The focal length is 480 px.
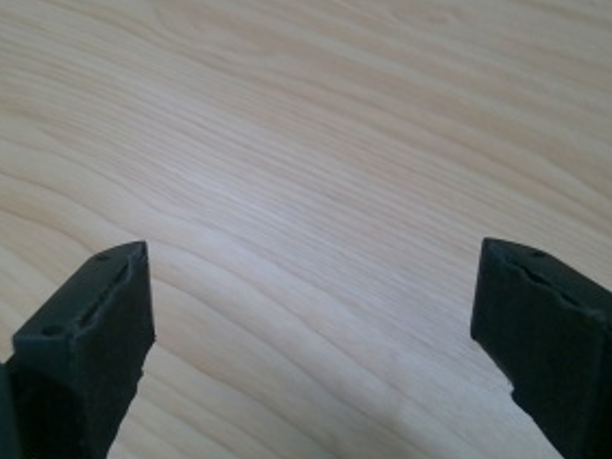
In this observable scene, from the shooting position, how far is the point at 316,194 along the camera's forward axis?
18.0 cm

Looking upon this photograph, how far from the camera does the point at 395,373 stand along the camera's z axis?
0.475ft

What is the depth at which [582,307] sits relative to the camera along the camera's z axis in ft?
0.225

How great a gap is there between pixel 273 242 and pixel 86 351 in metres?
0.110

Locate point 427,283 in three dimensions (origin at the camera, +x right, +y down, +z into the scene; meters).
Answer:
(0.040, 0.018, 0.161)

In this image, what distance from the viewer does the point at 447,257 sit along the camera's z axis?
0.543ft

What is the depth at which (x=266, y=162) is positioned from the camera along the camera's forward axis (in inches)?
7.46

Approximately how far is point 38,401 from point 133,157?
0.146m

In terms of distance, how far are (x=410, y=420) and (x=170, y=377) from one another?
2.85 inches

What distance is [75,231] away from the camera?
0.565 ft

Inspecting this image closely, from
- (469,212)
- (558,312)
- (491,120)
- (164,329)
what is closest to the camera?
(558,312)

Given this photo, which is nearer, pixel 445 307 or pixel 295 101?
pixel 445 307

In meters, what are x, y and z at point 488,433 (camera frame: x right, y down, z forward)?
(0.051, 0.057, 0.135)

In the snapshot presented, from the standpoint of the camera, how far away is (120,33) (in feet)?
0.777

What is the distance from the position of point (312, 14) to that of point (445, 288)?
6.31 inches

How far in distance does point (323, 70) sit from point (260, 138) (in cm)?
5.0

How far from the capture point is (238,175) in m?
0.186

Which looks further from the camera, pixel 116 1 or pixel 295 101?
pixel 116 1

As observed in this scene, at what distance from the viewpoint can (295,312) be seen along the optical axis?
0.155 meters

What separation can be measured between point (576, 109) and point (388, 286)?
0.117 meters

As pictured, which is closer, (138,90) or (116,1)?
(138,90)

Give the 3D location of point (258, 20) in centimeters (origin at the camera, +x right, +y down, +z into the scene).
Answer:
(-2.5, -10.7, 24.1)

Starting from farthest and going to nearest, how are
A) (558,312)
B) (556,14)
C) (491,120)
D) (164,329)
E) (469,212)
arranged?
(556,14)
(491,120)
(469,212)
(164,329)
(558,312)
